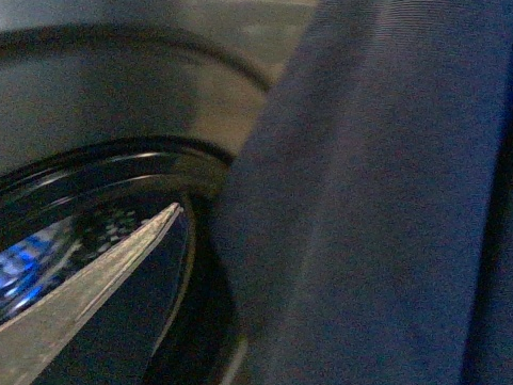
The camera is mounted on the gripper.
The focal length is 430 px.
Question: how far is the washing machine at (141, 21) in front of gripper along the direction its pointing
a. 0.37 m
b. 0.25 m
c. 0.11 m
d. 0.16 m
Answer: d

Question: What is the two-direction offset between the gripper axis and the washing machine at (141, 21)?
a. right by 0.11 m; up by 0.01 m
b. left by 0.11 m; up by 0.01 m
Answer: b

